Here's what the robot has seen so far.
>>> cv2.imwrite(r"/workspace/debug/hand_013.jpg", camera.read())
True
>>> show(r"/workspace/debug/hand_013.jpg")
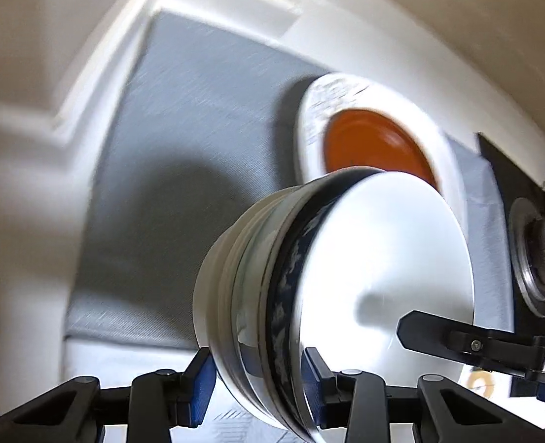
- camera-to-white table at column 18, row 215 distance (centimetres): 22.7
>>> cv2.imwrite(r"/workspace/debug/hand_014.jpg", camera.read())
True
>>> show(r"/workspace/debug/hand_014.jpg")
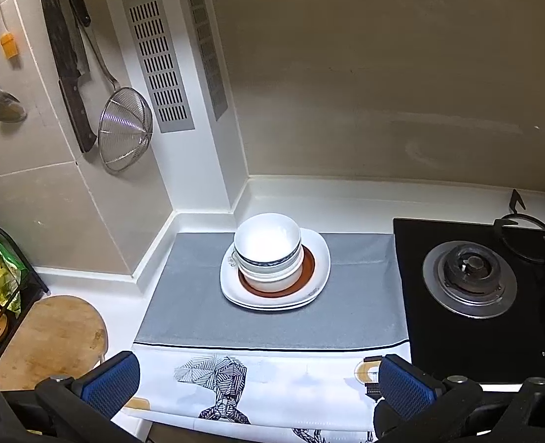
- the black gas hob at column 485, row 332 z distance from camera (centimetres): 57.6
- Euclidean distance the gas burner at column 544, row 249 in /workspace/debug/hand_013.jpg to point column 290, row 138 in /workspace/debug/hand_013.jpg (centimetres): 47.1
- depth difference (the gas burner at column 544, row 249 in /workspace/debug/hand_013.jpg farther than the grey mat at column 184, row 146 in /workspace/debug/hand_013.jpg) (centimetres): 19.7
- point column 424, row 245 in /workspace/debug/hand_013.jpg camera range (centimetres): 17.7
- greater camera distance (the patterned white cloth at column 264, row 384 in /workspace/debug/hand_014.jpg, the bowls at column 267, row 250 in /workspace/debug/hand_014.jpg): bowls
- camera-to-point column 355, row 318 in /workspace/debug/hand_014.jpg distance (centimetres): 64.5
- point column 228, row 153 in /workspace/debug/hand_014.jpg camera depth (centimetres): 84.9
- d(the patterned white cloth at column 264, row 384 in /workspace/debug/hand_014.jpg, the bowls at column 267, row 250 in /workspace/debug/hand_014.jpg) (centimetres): 23.6
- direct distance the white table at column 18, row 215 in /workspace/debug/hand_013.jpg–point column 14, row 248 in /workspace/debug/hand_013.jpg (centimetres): 2.4
